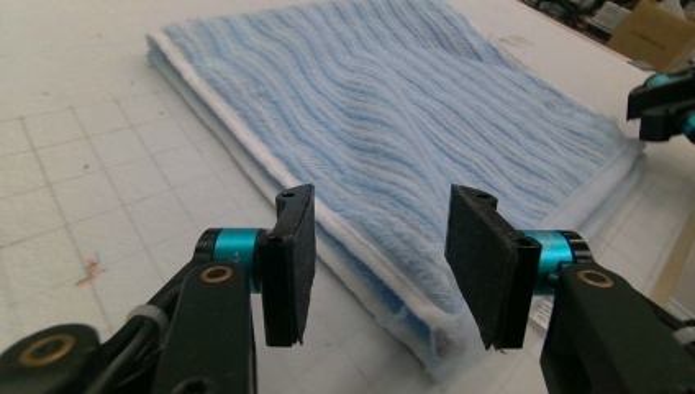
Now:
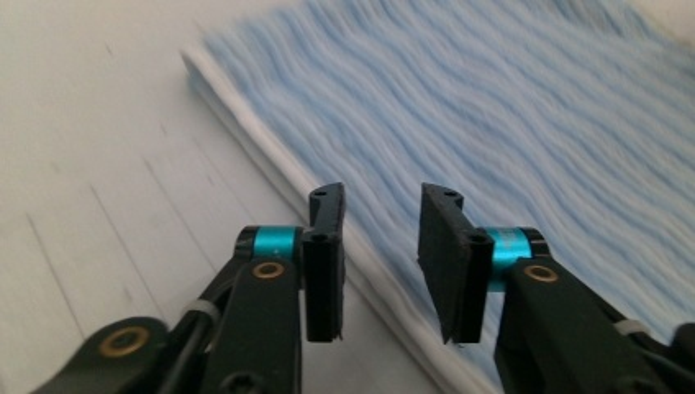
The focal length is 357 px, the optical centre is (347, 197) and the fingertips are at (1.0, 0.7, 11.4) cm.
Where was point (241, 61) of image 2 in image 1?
[190, 42]
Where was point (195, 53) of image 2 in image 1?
[157, 36]
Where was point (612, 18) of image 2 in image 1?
[475, 50]
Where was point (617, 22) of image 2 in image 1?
[479, 52]
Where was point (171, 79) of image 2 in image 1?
[136, 53]
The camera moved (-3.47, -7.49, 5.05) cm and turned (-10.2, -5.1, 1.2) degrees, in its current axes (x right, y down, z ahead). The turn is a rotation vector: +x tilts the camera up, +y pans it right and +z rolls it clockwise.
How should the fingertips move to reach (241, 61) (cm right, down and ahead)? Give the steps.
In image 1: (190, 42)
Lens distortion: small
With the camera's turn undone = (190, 42) rotated by (10.2, 5.1, -1.2) degrees = (209, -30)
Disparity in y = -30 - 61 = -91 px
Pixels from centre = -30 - 197 = -227 px
Depth = (focal length · move down - pixels from centre · move ahead) / disparity = (357 · (-7.49) - (-227) · 5.05) / (-91) = (-2673.93 - (-1146.35)) / (-91) = -1527.58 / (-91) = 16.8 cm
Right of the camera = (x - centre x) · depth / focal length = (241 - 347) · 16.8 / 357 = -5.0 cm
Down from the camera = (y - centre y) · depth / focal length = (61 - 197) · 16.8 / 357 = -6.4 cm
From the fingertips = (right, down, depth) - fingertips = (-5.0, -6.4, 16.8) - (1.0, 0.7, 11.4) = (-6.0, -7.1, 5.4) cm
If I closed now, would that point be between the fingertips? no
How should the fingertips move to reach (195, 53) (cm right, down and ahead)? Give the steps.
In image 1: (157, 36)
Lens distortion: small
With the camera's turn undone = (157, 36) rotated by (10.2, 5.1, -1.2) degrees = (175, -34)
Disparity in y = -34 - 53 = -87 px
Pixels from centre = -34 - 197 = -231 px
Depth = (focal length · move down - pixels from centre · move ahead) / disparity = (357 · (-7.49) - (-231) · 5.05) / (-87) = (-2673.93 - (-1166.55)) / (-87) = -1507.38 / (-87) = 17.3 cm
Right of the camera = (x - centre x) · depth / focal length = (195 - 347) · 17.3 / 357 = -7.4 cm
Down from the camera = (y - centre y) · depth / focal length = (53 - 197) · 17.3 / 357 = -7.0 cm
From the fingertips = (right, down, depth) - fingertips = (-7.4, -7.0, 17.3) - (1.0, 0.7, 11.4) = (-8.4, -7.7, 5.9) cm
If I closed now, would that point be between the fingertips? no
